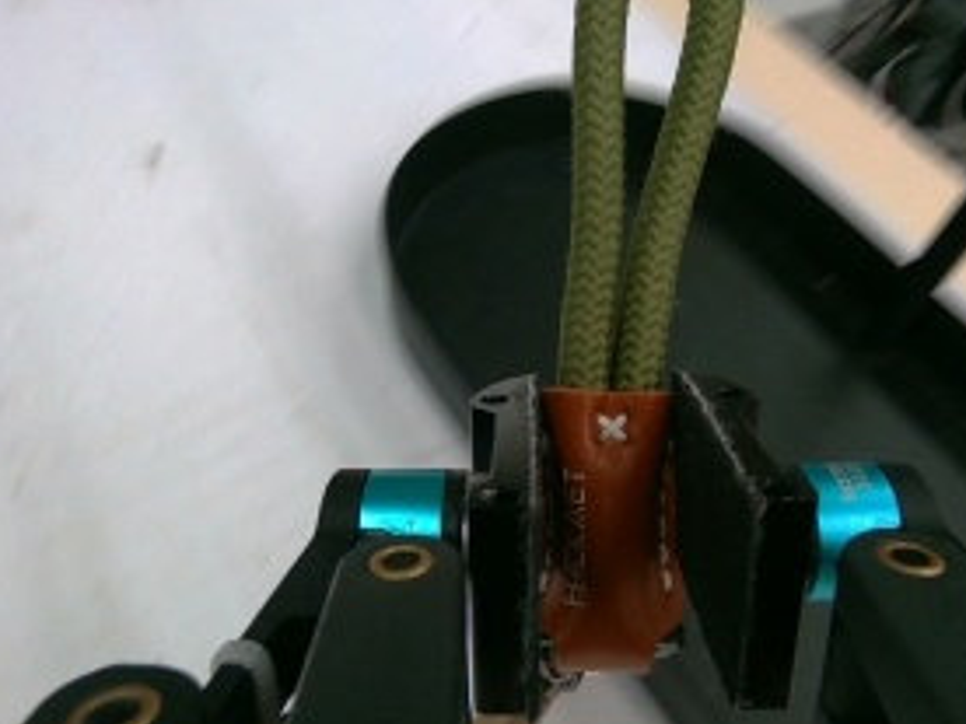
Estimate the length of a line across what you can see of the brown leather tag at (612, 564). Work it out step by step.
Real size ≈ 3.2 cm
Endpoints: (612, 393), (612, 669)
Size in pixels = 669 - 393 = 276 px
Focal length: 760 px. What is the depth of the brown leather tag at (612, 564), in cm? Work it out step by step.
Distance from the camera = focal length * real size / size in pixels = 760 * 3.2 / 276 = 8.8 cm
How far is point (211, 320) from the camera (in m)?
0.251
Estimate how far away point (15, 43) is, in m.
0.319
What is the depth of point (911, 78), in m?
1.389
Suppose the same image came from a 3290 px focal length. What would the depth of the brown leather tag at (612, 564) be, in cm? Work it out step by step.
Distance from the camera = focal length * real size / size in pixels = 3290 * 3.2 / 276 = 38.1 cm
